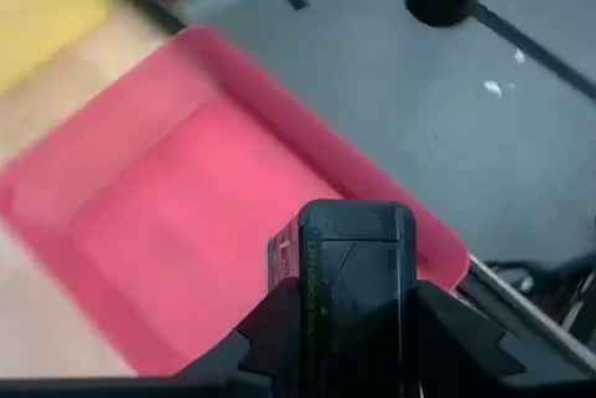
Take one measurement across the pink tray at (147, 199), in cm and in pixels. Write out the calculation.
Real size ≈ 19.9 cm
Edges: (104, 336), (333, 134)
Apparent size = sqrt((333 - 104)^2 + (336 - 134)^2) = 305 px
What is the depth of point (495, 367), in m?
0.064
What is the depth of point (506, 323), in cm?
28.1
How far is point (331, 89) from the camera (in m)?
1.301
